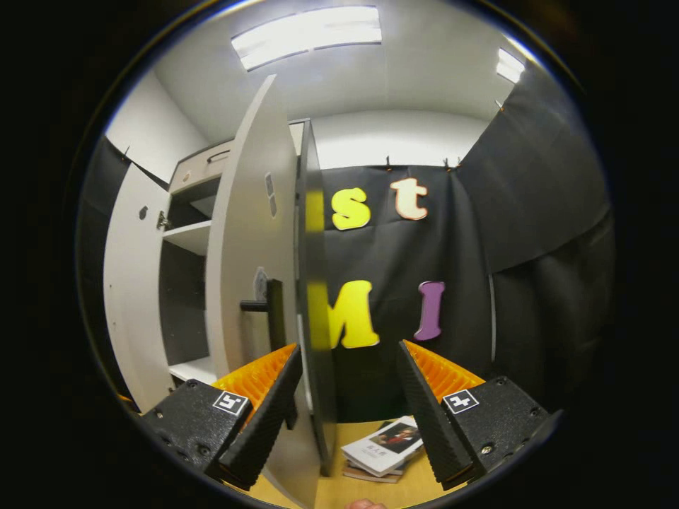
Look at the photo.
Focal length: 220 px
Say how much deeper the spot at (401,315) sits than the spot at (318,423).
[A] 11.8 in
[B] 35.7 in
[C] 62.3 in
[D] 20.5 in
D
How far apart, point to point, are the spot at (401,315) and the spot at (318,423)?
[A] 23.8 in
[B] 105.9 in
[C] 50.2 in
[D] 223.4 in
A
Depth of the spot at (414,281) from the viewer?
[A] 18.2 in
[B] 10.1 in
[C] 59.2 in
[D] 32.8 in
D
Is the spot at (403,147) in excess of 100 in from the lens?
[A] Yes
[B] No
B
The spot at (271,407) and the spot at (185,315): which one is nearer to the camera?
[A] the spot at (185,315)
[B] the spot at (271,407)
B
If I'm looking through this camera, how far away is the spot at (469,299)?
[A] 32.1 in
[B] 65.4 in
A
